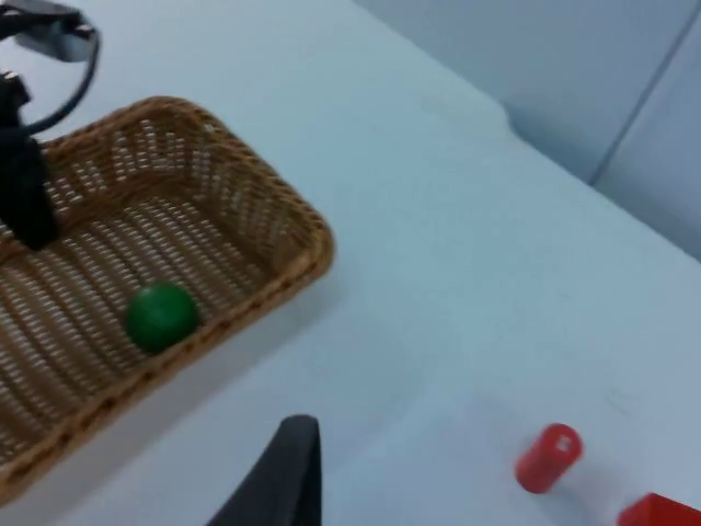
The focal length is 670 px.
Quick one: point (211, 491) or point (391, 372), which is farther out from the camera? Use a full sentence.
Between point (211, 491) and point (391, 372), the one that lies farther from the camera is point (391, 372).
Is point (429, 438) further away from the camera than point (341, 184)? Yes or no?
No
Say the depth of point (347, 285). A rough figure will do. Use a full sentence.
Along the camera's viewing axis, point (347, 285) is 59 cm out.
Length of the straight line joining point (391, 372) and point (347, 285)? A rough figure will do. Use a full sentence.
distance from point (391, 372) to point (347, 285) is roughly 9 cm
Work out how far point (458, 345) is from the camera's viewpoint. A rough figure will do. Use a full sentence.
Looking through the camera, point (458, 345) is about 57 cm away.
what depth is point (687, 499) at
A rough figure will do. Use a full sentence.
Point (687, 499) is at a depth of 51 cm.
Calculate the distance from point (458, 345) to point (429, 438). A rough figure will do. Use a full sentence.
Taking depth into account, point (458, 345) and point (429, 438) are 9 cm apart.
